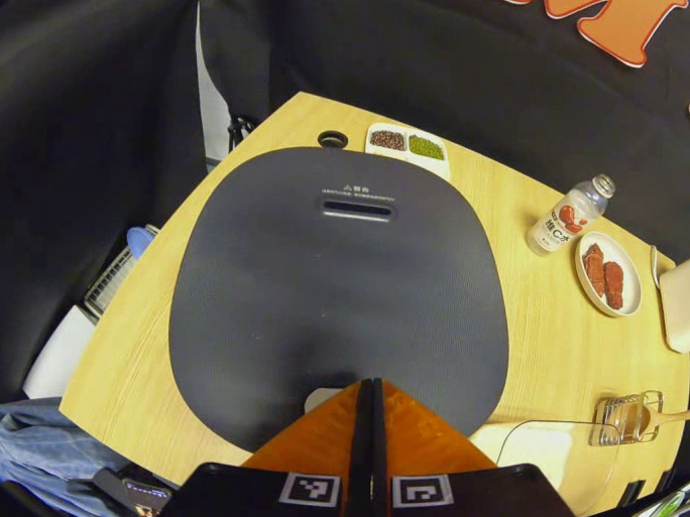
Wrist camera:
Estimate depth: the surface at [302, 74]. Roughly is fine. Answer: 0.75 m
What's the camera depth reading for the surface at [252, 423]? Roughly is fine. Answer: 0.14 m
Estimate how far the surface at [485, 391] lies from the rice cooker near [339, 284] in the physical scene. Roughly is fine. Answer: 0.13 m
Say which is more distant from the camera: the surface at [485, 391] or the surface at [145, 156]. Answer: the surface at [145, 156]
